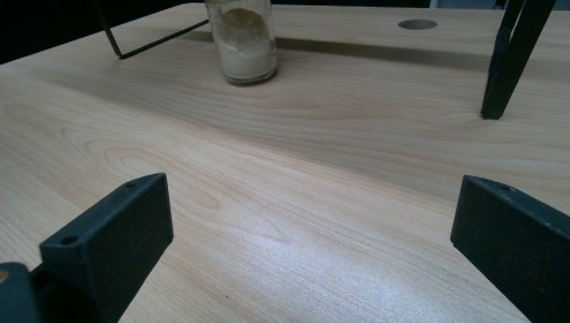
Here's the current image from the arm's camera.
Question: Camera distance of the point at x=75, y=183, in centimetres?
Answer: It's 24.8 centimetres away.

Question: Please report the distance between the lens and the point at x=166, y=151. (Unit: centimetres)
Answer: Looks like 27.3 centimetres.

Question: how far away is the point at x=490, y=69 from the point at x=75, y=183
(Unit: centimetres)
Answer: Somewhere around 44.8 centimetres.

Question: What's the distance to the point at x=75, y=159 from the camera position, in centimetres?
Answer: About 27.6 centimetres.

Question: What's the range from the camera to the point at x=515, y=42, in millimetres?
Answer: Approximately 224 millimetres.

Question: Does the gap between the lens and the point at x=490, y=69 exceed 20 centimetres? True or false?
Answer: true

